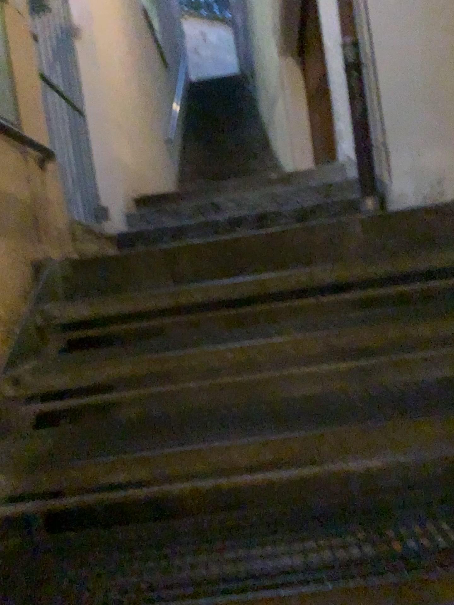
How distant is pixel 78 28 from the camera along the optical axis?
11.3ft

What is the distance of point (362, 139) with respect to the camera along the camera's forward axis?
3.55 meters

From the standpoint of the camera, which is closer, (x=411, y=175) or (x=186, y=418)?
(x=186, y=418)

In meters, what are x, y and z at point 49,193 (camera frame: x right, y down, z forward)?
(-0.75, -0.44, 2.16)

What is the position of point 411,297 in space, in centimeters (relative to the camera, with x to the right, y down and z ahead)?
(62, 1, 168)

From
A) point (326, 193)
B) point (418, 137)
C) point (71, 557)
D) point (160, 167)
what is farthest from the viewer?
point (160, 167)

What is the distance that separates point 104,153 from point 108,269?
1.98m

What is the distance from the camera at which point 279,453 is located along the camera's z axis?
1.18 m

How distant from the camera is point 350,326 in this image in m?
1.63

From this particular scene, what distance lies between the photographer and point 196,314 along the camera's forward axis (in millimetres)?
1777

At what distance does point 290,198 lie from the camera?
144 inches

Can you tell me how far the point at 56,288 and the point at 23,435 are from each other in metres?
0.70

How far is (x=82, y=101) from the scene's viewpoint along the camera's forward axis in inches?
137

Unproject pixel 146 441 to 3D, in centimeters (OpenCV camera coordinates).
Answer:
(-20, 36, 124)

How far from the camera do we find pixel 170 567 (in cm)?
104

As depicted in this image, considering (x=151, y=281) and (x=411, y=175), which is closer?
(x=151, y=281)

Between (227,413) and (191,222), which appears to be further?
(191,222)

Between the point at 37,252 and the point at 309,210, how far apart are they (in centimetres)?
192

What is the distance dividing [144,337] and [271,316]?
0.49 meters

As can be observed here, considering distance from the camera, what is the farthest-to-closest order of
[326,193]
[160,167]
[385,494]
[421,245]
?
1. [160,167]
2. [326,193]
3. [421,245]
4. [385,494]

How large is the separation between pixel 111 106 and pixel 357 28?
1888mm

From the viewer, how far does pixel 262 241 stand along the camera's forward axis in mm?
2016

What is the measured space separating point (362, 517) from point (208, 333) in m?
0.87
